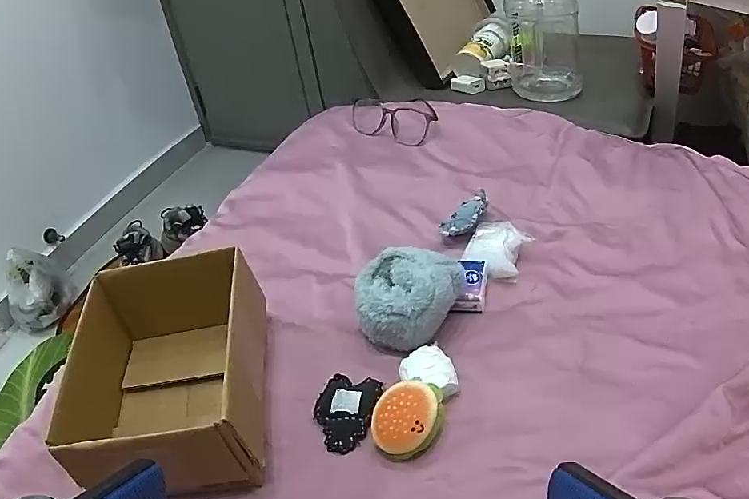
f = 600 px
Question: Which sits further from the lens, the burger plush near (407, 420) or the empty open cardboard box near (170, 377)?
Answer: empty open cardboard box

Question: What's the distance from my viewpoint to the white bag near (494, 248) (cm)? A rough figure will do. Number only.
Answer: 58

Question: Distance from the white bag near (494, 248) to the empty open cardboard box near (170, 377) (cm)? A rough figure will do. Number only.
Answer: 34

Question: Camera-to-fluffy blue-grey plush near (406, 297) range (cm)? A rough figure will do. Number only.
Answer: 50

